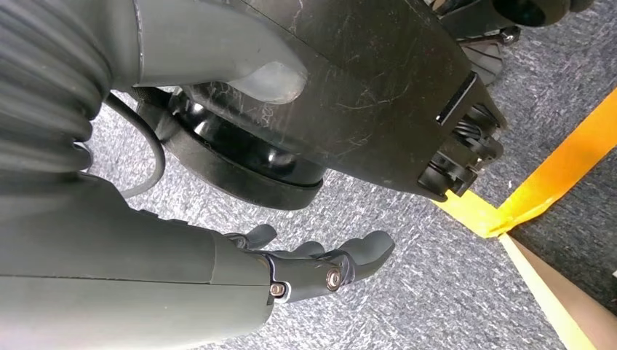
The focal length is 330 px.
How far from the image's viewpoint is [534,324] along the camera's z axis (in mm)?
536

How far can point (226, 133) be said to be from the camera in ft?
0.541

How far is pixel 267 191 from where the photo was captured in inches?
6.92

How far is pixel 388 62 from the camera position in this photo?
6.28 inches

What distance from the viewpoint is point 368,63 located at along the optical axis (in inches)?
6.12

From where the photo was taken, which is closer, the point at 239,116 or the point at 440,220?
the point at 239,116

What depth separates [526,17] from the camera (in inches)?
10.73

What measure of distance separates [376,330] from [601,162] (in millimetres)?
484

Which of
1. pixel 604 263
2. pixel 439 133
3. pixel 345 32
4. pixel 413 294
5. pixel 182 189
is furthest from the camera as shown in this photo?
pixel 182 189

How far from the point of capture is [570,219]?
500 millimetres

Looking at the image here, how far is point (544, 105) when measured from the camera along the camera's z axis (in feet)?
1.663

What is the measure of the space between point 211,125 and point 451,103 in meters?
0.141

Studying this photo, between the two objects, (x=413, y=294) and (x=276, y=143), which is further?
(x=413, y=294)

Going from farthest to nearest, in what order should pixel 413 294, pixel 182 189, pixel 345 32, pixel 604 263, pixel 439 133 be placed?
pixel 182 189 > pixel 413 294 > pixel 604 263 > pixel 439 133 > pixel 345 32

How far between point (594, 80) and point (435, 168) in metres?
0.410

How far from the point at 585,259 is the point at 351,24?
22.53 inches

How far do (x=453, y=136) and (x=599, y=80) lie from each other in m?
0.420

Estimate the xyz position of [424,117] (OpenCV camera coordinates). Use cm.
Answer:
(6.9, -3.4, 19.3)

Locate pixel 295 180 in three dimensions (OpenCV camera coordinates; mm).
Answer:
(-7, 3, 185)

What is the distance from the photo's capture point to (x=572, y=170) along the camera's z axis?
494 millimetres

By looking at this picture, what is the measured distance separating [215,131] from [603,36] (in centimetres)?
59.5

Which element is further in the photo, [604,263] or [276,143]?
[604,263]

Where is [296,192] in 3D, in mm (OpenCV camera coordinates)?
(-6, 10, 186)
